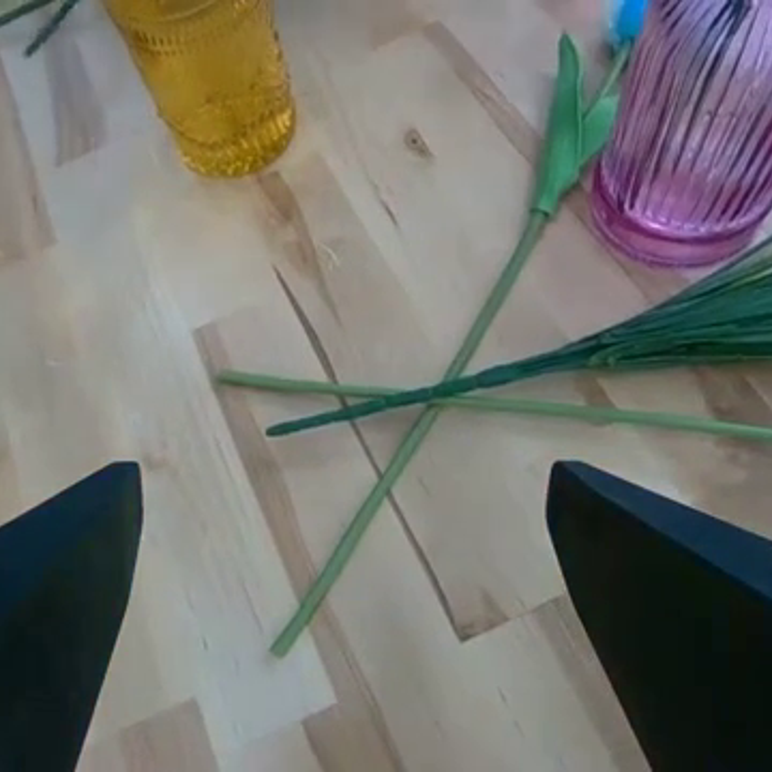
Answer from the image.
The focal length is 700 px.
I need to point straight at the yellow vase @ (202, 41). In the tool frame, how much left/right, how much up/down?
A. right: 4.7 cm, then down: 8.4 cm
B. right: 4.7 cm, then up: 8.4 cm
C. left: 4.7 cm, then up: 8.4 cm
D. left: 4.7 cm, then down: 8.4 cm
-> C
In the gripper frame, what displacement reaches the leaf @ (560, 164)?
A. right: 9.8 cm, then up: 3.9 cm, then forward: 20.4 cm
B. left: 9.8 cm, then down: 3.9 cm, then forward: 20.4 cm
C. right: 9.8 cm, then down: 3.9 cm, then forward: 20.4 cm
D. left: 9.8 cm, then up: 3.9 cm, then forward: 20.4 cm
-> A
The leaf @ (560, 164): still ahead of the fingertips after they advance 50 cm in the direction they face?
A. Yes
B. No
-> B
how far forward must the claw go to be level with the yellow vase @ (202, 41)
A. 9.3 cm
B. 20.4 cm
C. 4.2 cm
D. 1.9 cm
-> B
